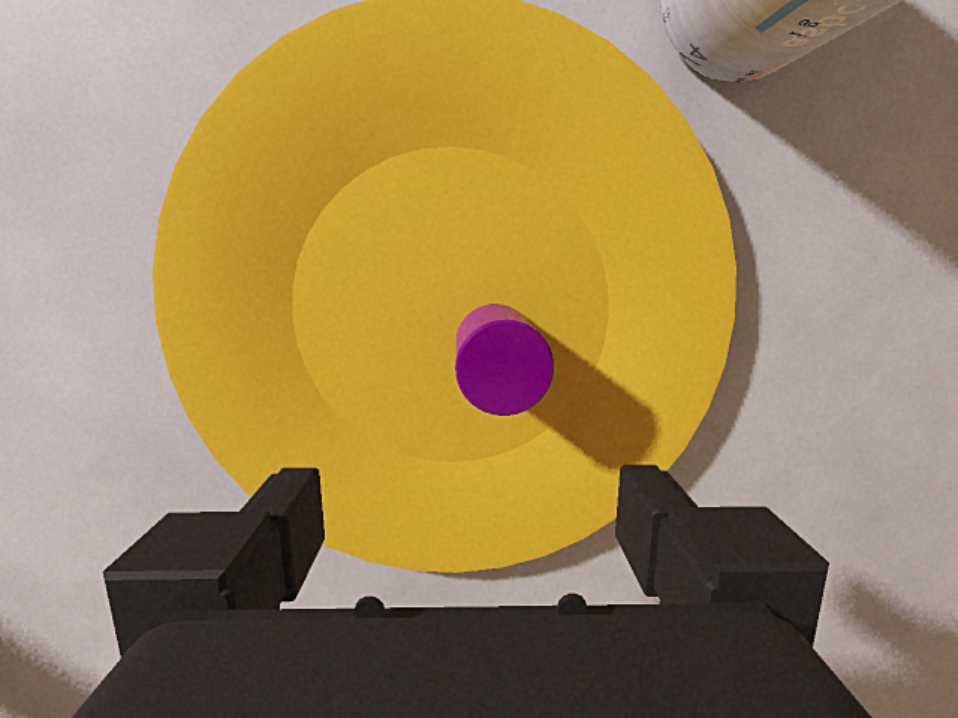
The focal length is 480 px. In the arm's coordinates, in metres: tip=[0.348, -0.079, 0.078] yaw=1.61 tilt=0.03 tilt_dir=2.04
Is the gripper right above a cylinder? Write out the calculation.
Cylinder: at (502, 361)
Going straight down, the gripper lands at: (464, 386)
Gap right in the picture ≈ 0.014 m
Gap up in the picture ≈ 0.026 m
Picture right, in the arm's axes = (cos(yaw), sin(yaw)) = (cos(1.61), sin(1.61)) = (-0.039, 0.999)
Picture up, in the arm's axes = (-sin(yaw), cos(yaw)) = (-0.999, -0.039)
Move = gap right · picture right + gap up · picture up = 0.014 · (-0.039, 0.999) + 0.026 · (-0.999, -0.039) = (-0.027, 0.013) m
Target = tip + move = (0.348, -0.079) + (-0.027, 0.013) = (0.321, -0.066) m
Distance to move = √((-0.027)² + 0.013²) = 0.030 m
Lined up (within 0.02 m)? 0.030 ≥ 0.02, so no
